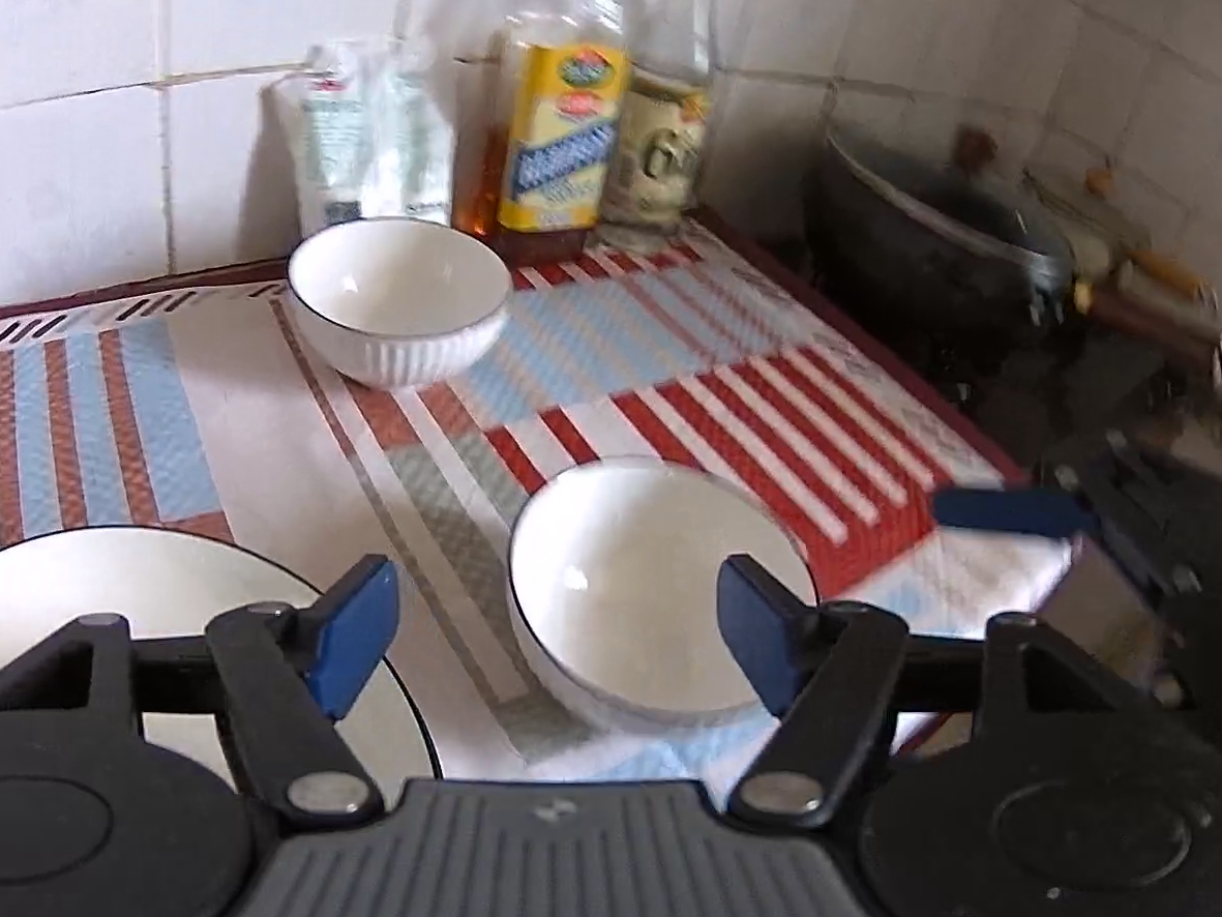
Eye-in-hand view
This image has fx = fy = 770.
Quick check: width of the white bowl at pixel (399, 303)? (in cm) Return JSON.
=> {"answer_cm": 11.4}
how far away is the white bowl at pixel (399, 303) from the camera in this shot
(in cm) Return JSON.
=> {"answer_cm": 43.6}
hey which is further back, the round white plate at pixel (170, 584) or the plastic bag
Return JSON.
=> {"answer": "plastic bag"}
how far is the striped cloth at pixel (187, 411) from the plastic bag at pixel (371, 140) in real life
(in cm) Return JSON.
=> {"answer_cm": 20.2}
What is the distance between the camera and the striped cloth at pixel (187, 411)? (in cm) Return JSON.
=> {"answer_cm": 36.9}
